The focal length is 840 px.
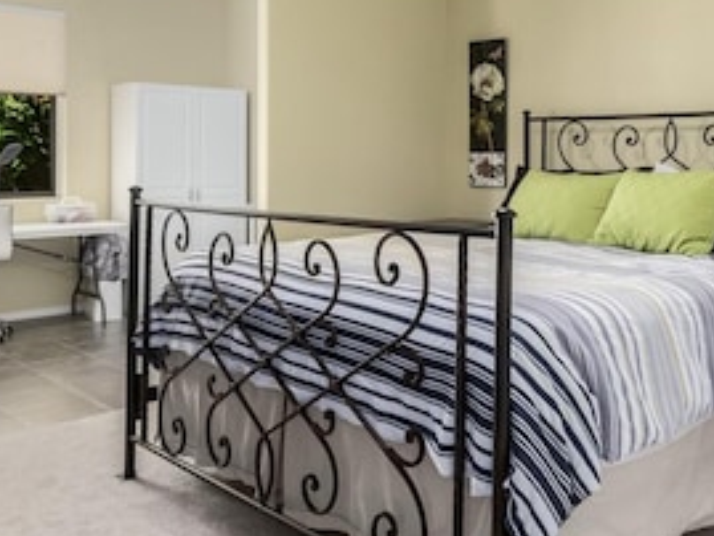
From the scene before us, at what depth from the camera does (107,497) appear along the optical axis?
323 cm

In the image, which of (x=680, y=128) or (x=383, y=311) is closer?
(x=383, y=311)

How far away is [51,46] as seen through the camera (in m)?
6.60

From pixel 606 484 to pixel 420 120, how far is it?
327cm

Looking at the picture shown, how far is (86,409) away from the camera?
173 inches

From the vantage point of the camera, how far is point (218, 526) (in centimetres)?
292

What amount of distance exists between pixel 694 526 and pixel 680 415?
1.53ft

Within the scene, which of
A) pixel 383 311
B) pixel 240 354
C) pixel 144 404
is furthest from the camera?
pixel 144 404

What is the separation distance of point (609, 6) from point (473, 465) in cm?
296

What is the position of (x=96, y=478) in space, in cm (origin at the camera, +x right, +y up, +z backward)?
(-88, -73, -342)

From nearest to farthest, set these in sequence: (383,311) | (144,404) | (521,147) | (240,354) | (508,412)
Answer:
(508,412)
(383,311)
(240,354)
(144,404)
(521,147)

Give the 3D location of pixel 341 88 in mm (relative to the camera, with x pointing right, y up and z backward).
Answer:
(-71, 1005, -4721)

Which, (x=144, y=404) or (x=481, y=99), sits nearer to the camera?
(x=144, y=404)

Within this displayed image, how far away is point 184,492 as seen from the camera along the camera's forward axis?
126 inches

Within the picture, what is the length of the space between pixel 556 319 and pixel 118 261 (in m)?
4.83

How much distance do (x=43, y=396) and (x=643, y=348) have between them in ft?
11.1

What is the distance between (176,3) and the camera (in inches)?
279

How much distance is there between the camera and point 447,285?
2.44 metres

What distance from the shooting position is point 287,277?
8.87 ft

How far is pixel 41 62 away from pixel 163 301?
4051mm

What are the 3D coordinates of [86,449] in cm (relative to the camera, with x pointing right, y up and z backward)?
(-101, -69, -377)

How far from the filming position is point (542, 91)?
4.49 m

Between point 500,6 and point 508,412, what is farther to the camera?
point 500,6
